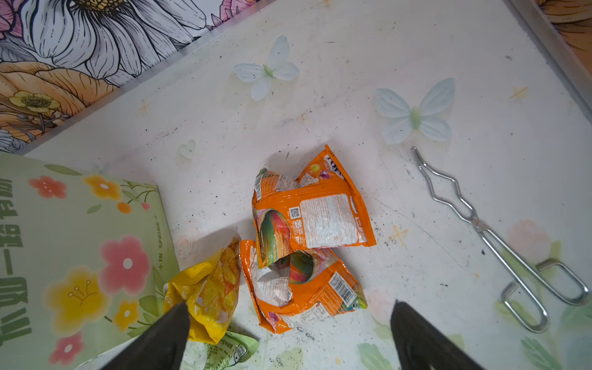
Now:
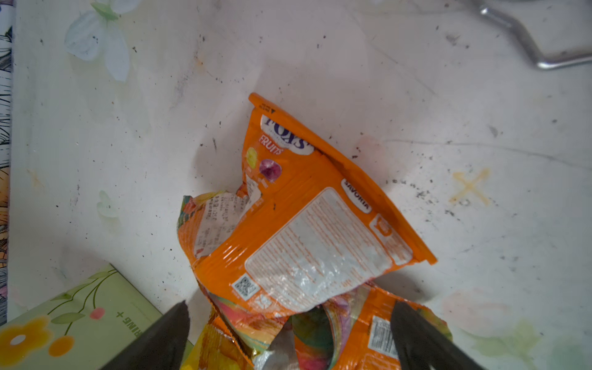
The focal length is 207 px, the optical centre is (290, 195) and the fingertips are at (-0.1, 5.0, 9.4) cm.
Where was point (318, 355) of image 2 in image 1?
[302, 274]
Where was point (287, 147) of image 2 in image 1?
[334, 171]
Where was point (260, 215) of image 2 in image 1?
[316, 187]
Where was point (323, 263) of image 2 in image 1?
[331, 220]
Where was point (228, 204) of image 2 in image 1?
[290, 181]
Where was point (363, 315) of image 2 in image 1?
[331, 267]
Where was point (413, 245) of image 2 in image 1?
[369, 235]
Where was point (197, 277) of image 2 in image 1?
[263, 203]
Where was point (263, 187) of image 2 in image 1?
[320, 179]
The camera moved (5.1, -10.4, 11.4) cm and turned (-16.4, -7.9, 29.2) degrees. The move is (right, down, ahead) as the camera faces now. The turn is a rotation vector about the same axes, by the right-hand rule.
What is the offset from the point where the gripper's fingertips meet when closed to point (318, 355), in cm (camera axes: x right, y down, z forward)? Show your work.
In image 1: (302, 274)
Lens distortion: small
Corrected for the turn = (302, 274) rotated by (16.4, 7.9, -29.2) degrees = (350, 193)
Parallax in y = 193 - 355 = -162 px
Pixels from centre = 193 - 195 = -2 px
Depth = (focal length * move down - pixels from centre * move ahead) / parallax = (207 * (-10.4) - (-2) * 11.4) / (-162) = (-2152.8 - (-22.8)) / (-162) = -2130 / (-162) = 13.1 cm
Right of the camera: about 1.8 cm
Down from the camera: about 9.4 cm
From the fingertips = (right, down, depth) - fingertips = (1.8, 9.4, 13.1) - (-0.1, 5.0, 9.4) = (1.9, 4.4, 3.7) cm
Between the fingers? no
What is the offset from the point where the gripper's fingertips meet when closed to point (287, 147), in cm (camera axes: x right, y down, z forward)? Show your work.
In image 1: (334, 171)
Lens distortion: small
Corrected for the turn = (334, 171) rotated by (16.4, 7.9, -29.2) degrees = (333, 78)
Parallax in y = 78 - 147 = -69 px
Pixels from centre = 78 - 195 = -117 px
Depth = (focal length * move down - pixels from centre * move ahead) / parallax = (207 * (-10.4) - (-117) * 11.4) / (-69) = (-2152.8 - (-1333.8)) / (-69) = -819 / (-69) = 11.9 cm
Right of the camera: about -0.2 cm
Down from the camera: about -2.6 cm
From the fingertips = (right, down, depth) - fingertips = (-0.2, -2.6, 11.9) - (-0.1, 5.0, 9.4) = (-0.1, -7.6, 2.5) cm
Between the fingers? no
